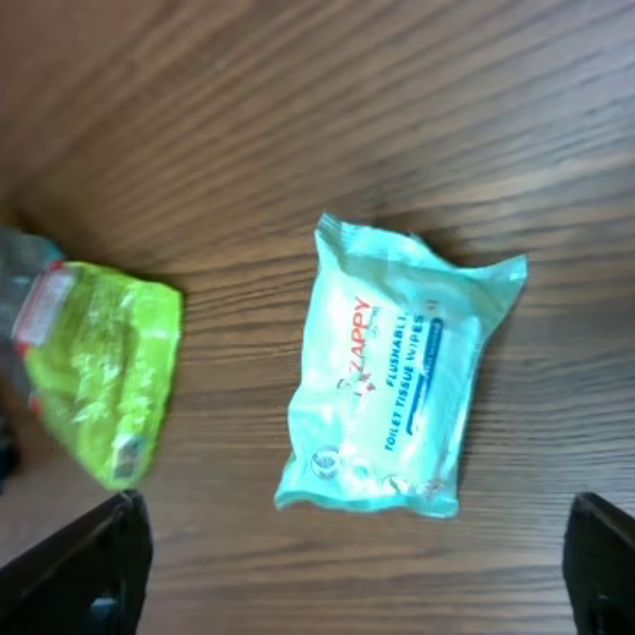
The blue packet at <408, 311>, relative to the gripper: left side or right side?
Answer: right
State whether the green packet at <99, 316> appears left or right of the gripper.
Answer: left
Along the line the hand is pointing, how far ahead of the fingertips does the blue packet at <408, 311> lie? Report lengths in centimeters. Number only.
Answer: 11.6
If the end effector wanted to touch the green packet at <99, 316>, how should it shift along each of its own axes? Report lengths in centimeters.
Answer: 14.2 to the left, 6.0 down, 21.2 forward
